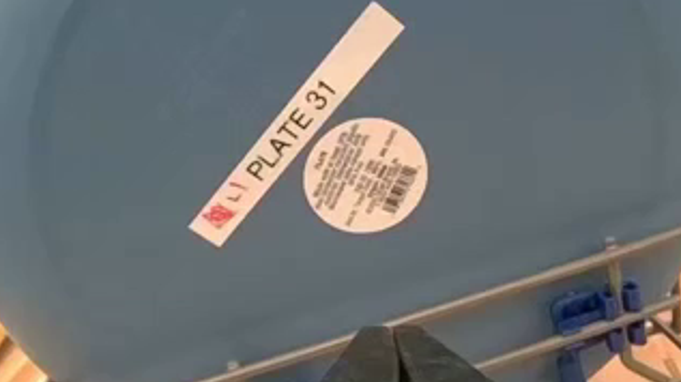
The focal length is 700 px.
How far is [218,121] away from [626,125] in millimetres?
123

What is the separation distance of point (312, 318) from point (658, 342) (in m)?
0.214

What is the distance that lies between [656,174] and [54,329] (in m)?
0.201

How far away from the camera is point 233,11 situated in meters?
0.192

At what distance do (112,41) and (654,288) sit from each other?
19.0 centimetres

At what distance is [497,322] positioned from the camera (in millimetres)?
234

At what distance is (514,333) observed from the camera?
0.236m

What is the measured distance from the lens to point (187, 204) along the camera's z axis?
20.9 centimetres

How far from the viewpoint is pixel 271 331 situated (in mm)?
226

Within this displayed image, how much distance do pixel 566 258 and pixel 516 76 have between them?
0.063 meters

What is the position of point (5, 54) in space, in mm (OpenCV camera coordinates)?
(-90, -36, 188)

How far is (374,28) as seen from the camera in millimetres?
199

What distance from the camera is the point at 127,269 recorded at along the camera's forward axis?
212mm

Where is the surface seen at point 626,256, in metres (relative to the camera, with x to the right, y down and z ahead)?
(0.090, 0.021, 0.219)

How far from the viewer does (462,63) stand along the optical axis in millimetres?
204

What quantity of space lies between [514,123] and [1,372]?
44.0cm

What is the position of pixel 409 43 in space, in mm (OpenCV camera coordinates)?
(19, -41, 201)

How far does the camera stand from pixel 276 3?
0.635 feet
